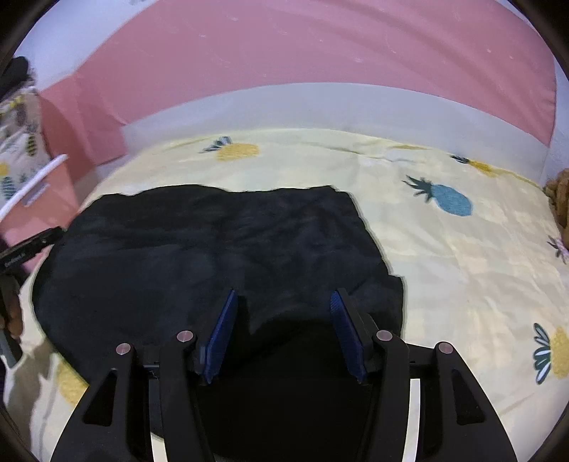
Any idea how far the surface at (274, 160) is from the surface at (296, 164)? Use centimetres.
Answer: 5.3
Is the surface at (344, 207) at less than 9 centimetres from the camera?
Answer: No.
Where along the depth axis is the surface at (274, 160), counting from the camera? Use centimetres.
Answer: 47.2
